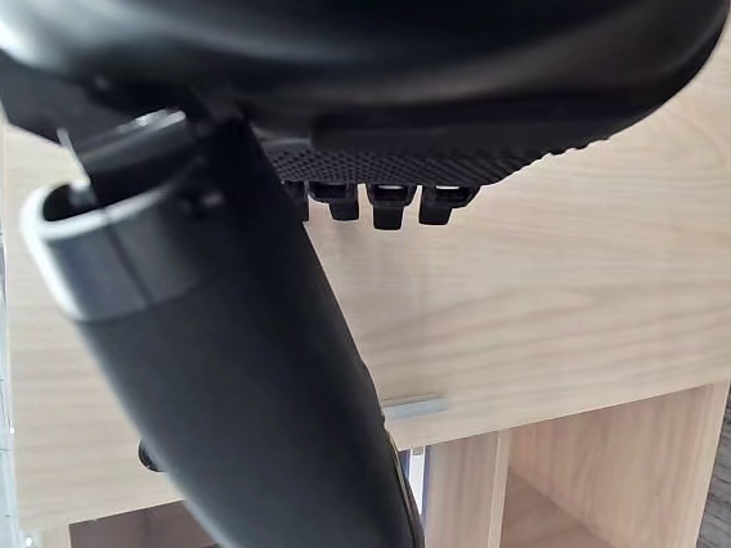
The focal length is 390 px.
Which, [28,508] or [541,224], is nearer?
[28,508]

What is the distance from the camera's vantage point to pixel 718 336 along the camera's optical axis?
38.7cm

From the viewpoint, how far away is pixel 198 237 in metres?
0.049

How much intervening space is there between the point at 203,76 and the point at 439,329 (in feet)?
0.833

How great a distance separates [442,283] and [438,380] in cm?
7.0

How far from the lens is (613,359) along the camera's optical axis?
1.113 feet

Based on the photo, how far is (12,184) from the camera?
0.205 m

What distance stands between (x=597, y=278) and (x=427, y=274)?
6.30 inches

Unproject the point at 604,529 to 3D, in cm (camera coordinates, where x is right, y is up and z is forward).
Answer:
(43.2, -46.2, 69.6)

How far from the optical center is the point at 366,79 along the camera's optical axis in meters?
0.051

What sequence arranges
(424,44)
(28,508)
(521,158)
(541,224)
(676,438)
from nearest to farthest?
1. (424,44)
2. (521,158)
3. (28,508)
4. (541,224)
5. (676,438)

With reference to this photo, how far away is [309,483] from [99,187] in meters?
0.051

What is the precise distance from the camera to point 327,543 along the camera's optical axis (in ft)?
0.214

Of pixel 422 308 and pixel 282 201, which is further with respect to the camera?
pixel 422 308

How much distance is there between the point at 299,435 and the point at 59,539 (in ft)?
1.003

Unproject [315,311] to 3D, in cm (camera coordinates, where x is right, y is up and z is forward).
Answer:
(-0.8, -0.6, 6.1)

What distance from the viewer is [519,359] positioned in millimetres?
306

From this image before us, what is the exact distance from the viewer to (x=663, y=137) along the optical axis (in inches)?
13.61

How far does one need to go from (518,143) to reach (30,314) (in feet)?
0.855

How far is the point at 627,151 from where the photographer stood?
333 millimetres

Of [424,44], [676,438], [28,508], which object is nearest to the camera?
[424,44]

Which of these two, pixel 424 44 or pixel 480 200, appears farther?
pixel 480 200

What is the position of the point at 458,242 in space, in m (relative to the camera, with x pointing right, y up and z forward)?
(0.069, 0.024, 0.286)
